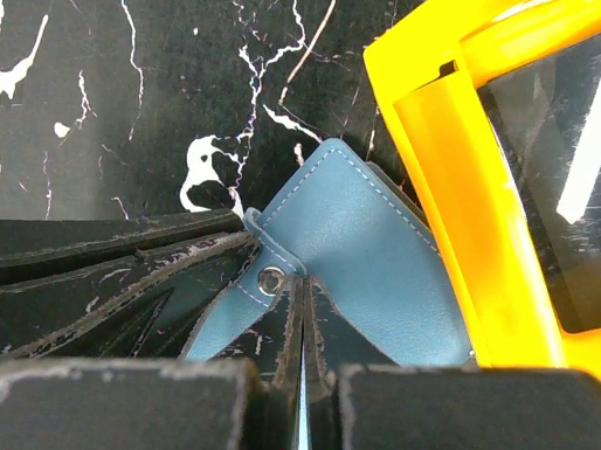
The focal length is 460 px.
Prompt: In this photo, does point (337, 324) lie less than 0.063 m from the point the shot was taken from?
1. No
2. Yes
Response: 1

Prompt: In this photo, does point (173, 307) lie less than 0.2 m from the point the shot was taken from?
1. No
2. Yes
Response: 2

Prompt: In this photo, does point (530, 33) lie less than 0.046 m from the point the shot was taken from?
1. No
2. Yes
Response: 1

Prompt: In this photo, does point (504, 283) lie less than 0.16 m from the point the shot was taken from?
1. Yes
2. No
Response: 1

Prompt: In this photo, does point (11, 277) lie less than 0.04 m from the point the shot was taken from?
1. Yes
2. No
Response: 2

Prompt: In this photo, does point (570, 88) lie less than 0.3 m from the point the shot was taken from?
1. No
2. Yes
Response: 2

